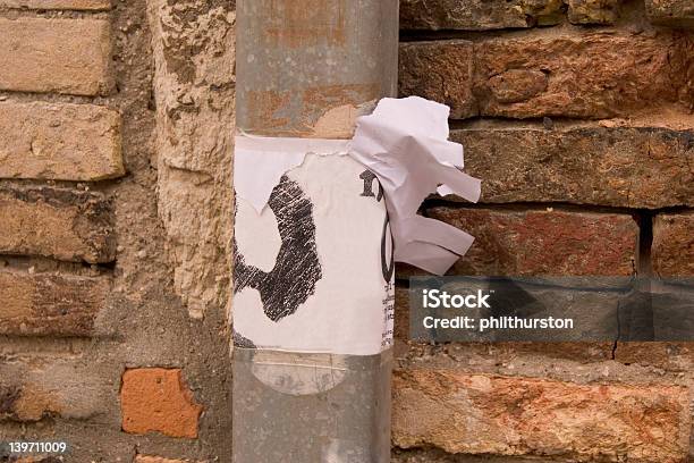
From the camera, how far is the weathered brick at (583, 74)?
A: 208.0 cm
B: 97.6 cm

B

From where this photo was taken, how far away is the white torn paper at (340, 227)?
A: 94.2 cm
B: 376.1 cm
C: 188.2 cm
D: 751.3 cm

A

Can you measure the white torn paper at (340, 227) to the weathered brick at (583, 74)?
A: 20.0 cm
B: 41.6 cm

A

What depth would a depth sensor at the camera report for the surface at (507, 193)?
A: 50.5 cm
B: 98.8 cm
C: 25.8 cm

B

